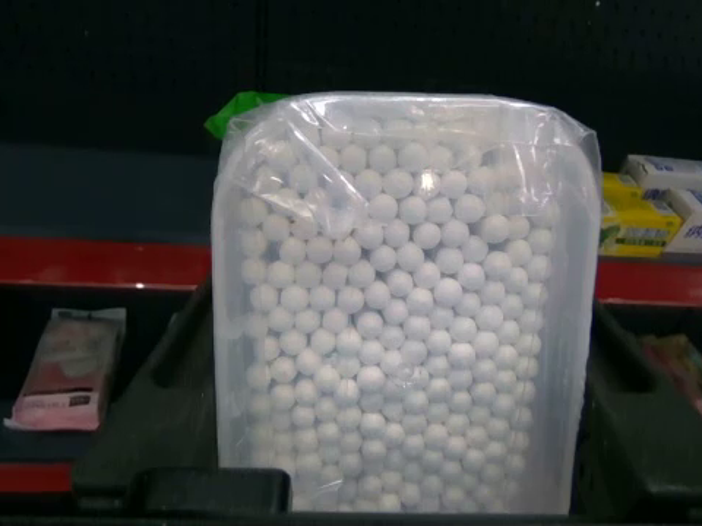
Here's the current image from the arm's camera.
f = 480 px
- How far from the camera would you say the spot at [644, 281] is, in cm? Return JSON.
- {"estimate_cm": 45.6}
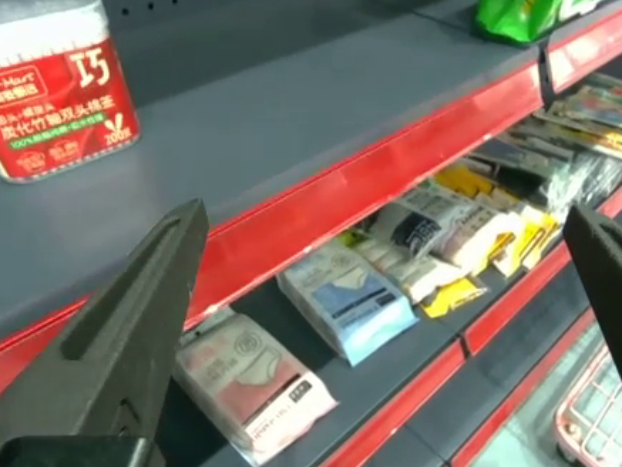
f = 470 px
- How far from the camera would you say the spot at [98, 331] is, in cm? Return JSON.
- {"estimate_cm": 9.0}
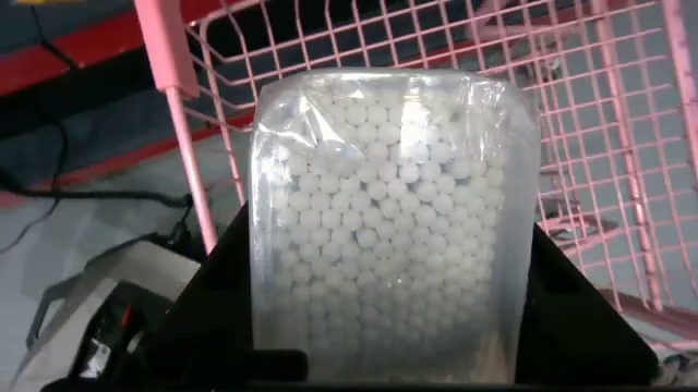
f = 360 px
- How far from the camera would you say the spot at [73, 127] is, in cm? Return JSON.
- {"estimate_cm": 89.7}
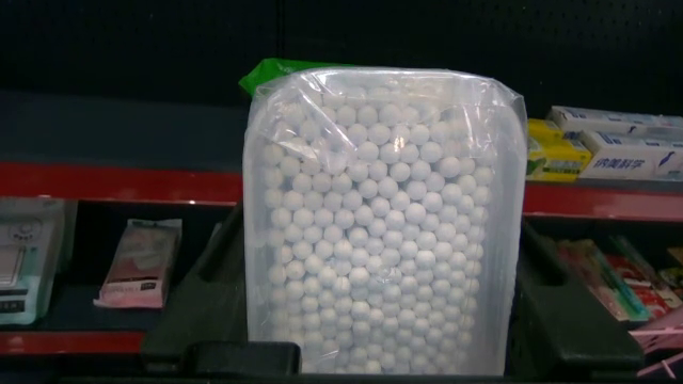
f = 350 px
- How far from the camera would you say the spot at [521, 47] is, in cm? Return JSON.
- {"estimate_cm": 63.5}
